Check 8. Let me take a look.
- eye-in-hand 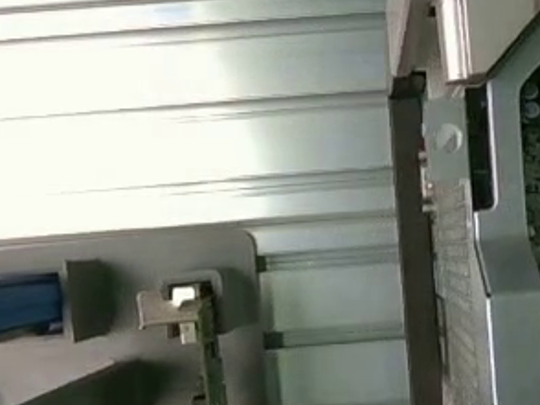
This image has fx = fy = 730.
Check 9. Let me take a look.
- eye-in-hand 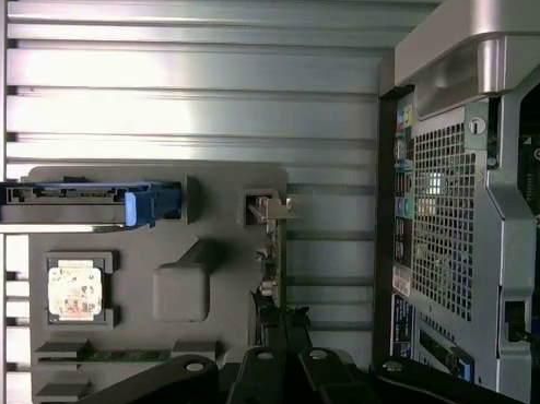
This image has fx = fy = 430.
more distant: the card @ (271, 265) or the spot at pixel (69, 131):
The spot at pixel (69, 131)
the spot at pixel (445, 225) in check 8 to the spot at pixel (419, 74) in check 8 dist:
7.0 cm
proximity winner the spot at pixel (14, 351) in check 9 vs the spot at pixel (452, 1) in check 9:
The spot at pixel (452, 1) in check 9
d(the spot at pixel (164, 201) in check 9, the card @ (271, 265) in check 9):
8.6 cm
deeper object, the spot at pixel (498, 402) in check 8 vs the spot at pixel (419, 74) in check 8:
The spot at pixel (419, 74) in check 8
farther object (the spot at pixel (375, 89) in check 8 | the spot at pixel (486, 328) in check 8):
The spot at pixel (375, 89) in check 8
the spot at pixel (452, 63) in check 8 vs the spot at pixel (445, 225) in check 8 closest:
The spot at pixel (452, 63) in check 8
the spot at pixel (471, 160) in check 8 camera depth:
21.4 cm
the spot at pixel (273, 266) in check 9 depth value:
29.9 cm
